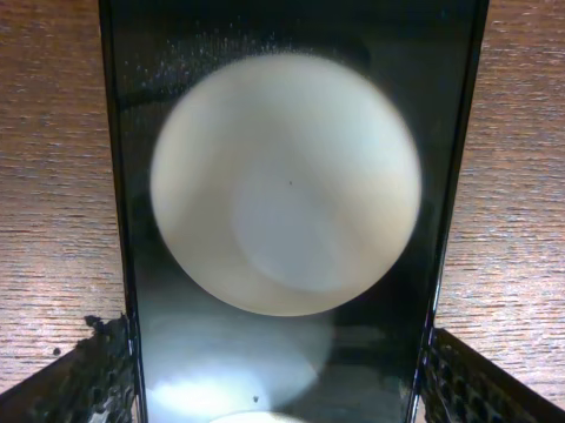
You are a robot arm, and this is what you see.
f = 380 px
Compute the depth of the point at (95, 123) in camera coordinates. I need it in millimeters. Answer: I'd say 104 mm.
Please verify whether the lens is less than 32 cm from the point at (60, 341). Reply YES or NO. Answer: YES.
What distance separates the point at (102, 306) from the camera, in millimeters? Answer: 125 mm or so.
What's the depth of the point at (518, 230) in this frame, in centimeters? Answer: Around 11.5 cm.
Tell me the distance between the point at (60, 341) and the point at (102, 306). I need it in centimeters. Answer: Close to 2.2 cm.
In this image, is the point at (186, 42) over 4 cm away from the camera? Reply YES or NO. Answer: YES.
